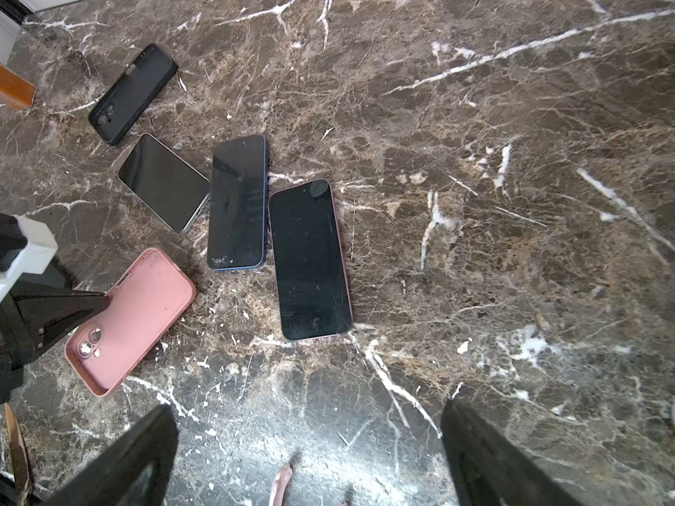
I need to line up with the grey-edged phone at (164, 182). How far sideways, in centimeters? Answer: left by 18 centimeters
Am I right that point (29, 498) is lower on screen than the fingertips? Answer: yes
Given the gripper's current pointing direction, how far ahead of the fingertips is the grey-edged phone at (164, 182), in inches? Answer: 12 inches
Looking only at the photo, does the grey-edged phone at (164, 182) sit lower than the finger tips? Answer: no
